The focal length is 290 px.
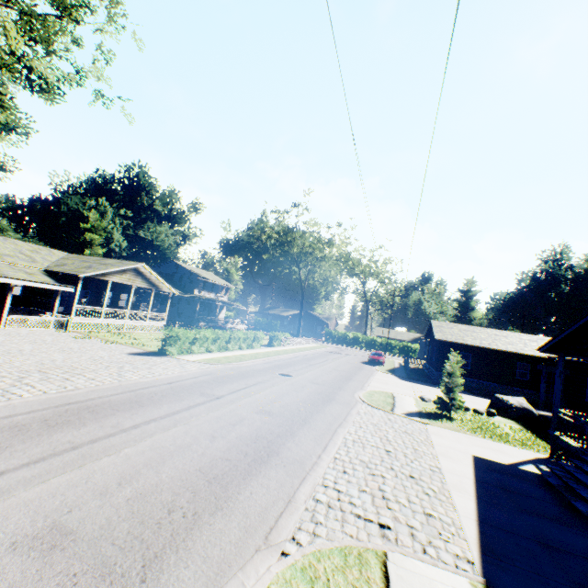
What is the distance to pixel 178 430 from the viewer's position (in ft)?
29.5

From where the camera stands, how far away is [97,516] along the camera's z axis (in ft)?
16.8

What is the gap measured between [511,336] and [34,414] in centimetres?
3914

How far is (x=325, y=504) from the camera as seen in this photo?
6.50 meters

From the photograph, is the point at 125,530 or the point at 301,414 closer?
the point at 125,530

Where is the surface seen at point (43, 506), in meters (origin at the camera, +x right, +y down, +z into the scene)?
(-4.36, 3.70, 5.12)

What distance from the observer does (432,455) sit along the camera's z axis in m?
10.5

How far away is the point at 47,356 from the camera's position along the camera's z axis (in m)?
14.7

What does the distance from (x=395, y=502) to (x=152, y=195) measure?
6580 cm

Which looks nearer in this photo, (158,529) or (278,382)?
(158,529)

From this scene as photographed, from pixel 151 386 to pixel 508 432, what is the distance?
18136 mm

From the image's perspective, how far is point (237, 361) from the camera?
22.0 m

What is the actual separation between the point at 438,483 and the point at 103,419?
33.0 feet

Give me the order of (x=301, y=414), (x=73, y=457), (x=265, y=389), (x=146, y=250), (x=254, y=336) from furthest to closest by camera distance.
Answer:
(x=146, y=250) > (x=254, y=336) > (x=265, y=389) > (x=301, y=414) > (x=73, y=457)

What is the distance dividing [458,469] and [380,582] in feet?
21.6

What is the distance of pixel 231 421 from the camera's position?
1045 cm

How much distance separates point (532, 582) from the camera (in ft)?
17.5

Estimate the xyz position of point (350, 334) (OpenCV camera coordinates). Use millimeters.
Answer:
(12708, 9196, 66125)

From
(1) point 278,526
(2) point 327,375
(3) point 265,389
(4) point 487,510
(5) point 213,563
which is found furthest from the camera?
(2) point 327,375

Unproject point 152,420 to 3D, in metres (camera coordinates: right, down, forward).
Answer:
(-4.50, 4.03, 9.38)

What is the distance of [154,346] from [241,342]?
822 centimetres

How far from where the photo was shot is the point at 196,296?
4422cm

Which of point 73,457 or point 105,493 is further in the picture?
point 73,457
